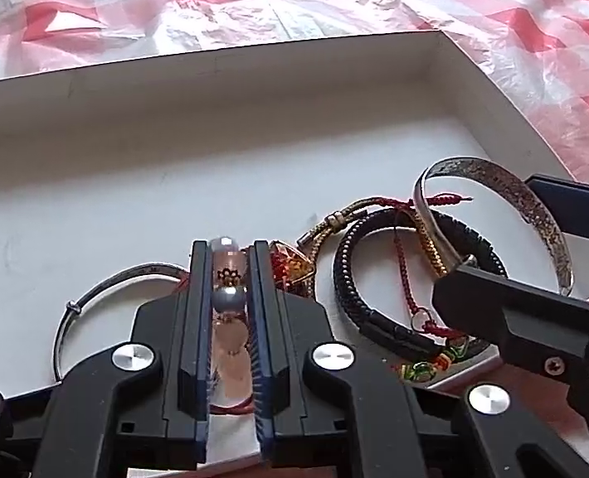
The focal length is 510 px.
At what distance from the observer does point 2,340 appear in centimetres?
17.1

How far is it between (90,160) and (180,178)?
0.147 ft

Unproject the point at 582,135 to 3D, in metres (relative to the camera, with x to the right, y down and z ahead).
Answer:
(0.174, -0.052, 0.267)

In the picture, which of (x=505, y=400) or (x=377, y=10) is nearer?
(x=505, y=400)

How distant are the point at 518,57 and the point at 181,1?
242 millimetres

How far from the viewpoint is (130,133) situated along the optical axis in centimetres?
23.9

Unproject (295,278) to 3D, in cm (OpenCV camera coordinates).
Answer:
(0.1, 1.5, 19.4)

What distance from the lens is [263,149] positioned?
0.820ft

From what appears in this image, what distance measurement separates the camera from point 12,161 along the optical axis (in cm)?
21.6

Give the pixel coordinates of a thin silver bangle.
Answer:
(100,290)

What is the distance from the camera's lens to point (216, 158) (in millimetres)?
242

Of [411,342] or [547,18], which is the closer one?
[411,342]

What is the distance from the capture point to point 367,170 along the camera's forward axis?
0.836 ft

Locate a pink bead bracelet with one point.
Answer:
(231, 337)

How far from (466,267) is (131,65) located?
0.589ft

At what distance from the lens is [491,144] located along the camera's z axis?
27.4cm

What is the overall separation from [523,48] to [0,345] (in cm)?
35.6

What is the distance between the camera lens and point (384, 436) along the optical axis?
2.78 inches

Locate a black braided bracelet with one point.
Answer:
(359,301)
